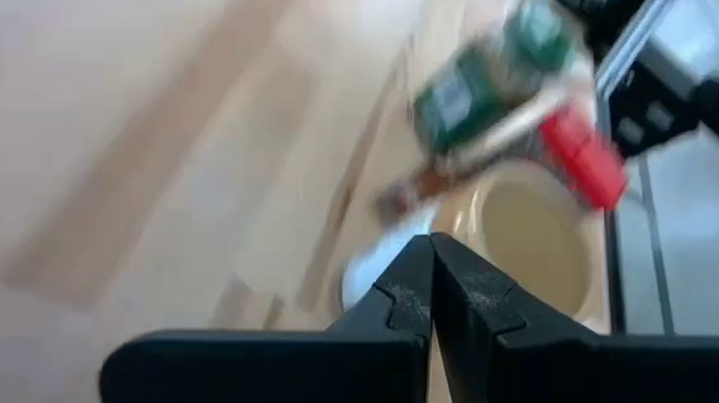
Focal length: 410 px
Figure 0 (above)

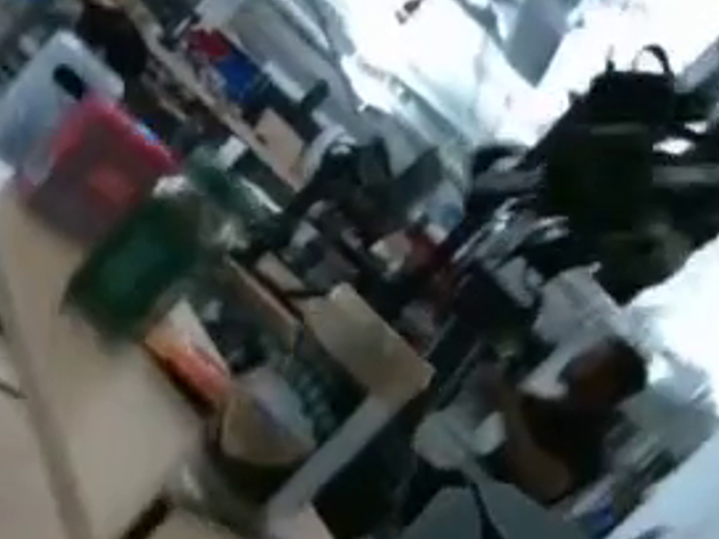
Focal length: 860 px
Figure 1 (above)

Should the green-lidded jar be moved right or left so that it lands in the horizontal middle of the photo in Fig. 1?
right
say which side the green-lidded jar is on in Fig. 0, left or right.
right
